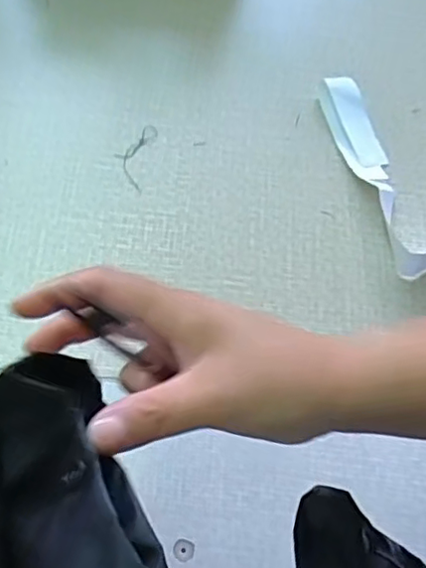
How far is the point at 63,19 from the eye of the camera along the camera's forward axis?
23.69 inches

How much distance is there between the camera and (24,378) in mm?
227

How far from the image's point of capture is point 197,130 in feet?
1.833

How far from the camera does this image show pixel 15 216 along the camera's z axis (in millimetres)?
500

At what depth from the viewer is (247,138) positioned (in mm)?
562

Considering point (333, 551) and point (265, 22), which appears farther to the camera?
point (265, 22)

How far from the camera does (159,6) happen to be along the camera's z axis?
614 mm

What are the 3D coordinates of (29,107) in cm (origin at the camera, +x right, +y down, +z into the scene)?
(-17.5, -16.6, 55.9)

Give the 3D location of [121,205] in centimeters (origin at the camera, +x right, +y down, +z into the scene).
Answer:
(-8.0, -6.8, 51.7)

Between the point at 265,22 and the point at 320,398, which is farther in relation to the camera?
the point at 265,22

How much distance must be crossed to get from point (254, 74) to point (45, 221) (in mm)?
255

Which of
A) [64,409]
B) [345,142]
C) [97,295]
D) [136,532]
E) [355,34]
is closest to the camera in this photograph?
[136,532]

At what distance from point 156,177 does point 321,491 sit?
0.313 m

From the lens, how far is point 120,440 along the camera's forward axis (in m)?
0.225

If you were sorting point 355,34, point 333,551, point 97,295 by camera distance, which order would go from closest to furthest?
1. point 97,295
2. point 333,551
3. point 355,34

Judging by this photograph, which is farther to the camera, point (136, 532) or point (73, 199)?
point (73, 199)

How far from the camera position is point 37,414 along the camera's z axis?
23.5cm

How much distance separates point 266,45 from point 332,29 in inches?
2.62

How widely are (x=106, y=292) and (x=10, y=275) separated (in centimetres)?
25.4

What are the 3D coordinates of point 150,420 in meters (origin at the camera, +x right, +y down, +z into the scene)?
(-0.024, 0.053, 0.227)

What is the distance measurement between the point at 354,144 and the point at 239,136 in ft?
0.334

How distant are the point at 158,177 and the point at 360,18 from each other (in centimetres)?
29.2

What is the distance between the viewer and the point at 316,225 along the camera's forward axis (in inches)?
20.84
